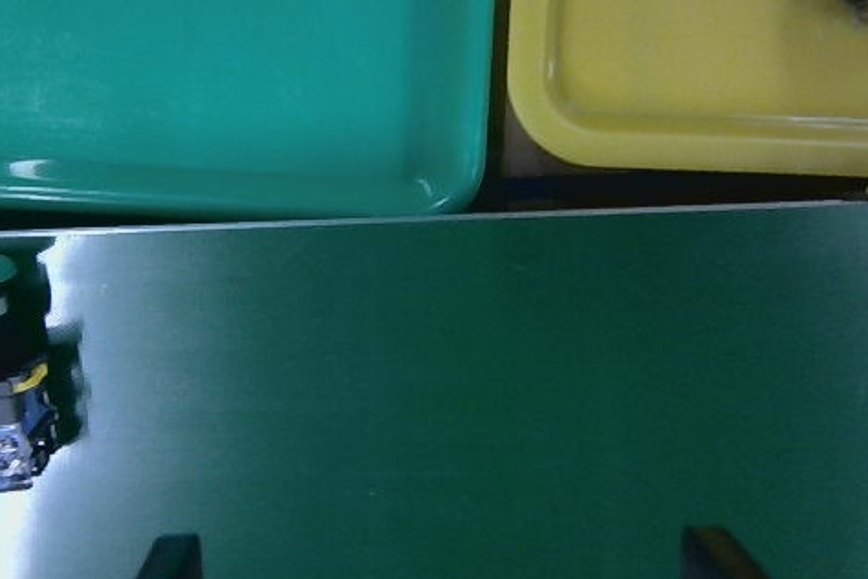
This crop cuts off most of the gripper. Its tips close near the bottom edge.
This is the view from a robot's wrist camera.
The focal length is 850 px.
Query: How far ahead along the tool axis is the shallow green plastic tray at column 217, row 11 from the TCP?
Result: about 21.6 cm
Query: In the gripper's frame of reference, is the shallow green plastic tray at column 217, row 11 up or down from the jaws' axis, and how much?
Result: 13.5 cm up
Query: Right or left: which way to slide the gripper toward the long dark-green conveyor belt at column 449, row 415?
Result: right
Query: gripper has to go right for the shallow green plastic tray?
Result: no
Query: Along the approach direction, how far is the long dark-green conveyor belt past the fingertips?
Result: about 14.7 cm
